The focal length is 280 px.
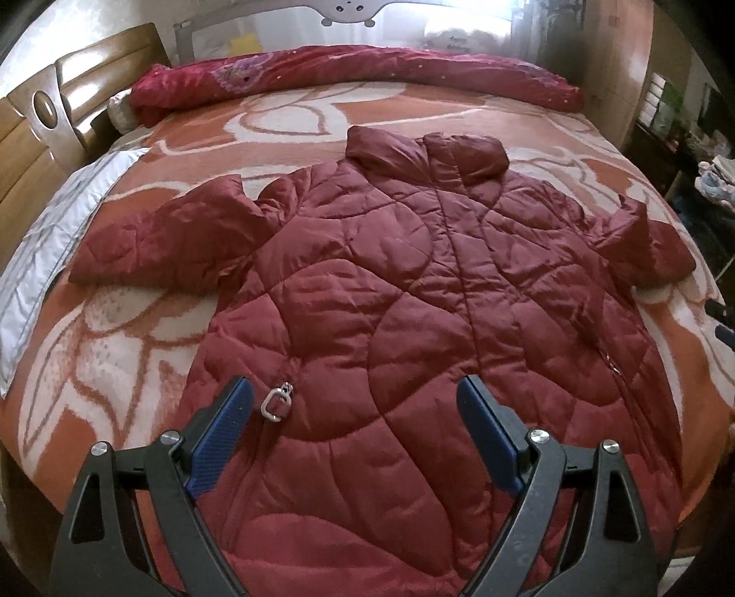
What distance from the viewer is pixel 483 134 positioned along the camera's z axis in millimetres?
491

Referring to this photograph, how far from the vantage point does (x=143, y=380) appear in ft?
0.760

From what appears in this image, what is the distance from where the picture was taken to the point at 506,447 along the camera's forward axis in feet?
0.217

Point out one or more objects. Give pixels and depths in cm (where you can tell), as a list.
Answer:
- dark red quilted coat [413,294]: 23.7 cm
- white sheet [50,239]
- rolled red quilt [348,77]: 70.5 cm
- wooden headboard [41,120]
- grey rail [348,9]
- metal zip ring [276,404]

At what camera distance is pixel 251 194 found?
15.54 inches

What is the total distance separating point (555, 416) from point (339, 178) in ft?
1.150

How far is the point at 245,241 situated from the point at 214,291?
0.214ft

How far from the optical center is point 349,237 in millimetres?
274

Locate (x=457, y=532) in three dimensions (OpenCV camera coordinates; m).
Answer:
(0.068, 0.151, 0.131)

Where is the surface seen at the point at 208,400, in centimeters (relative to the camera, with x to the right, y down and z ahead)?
(-10.9, 7.4, 18.5)

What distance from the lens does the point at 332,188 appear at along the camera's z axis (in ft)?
1.087

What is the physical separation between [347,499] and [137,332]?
0.294m

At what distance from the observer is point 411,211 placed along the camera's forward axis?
30.3 cm

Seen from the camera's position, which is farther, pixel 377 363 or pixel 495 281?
pixel 495 281

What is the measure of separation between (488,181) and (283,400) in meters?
0.374

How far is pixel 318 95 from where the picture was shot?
2.127 feet

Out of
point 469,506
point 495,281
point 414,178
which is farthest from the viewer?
point 414,178
